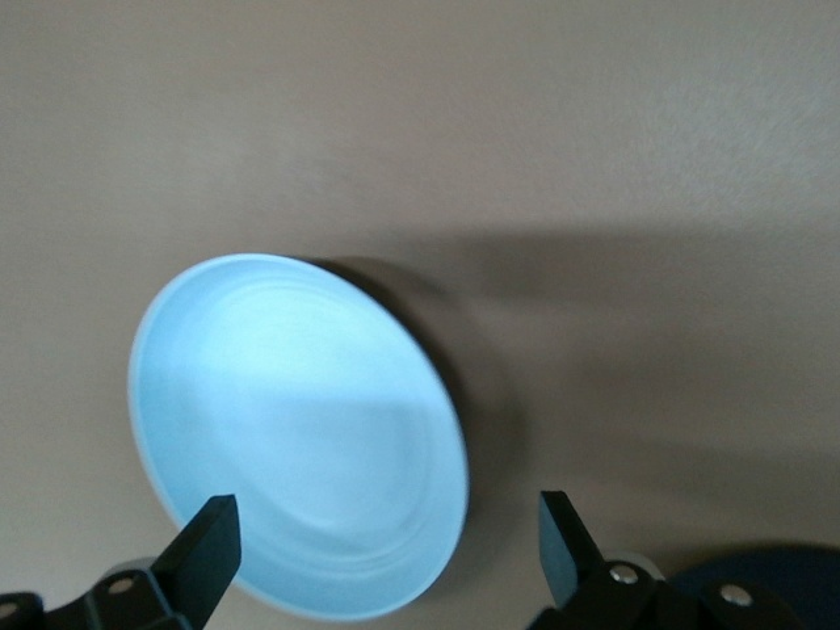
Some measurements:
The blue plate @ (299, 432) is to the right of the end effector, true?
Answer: No.
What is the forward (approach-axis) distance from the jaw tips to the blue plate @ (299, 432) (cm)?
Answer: About 11.9 cm.
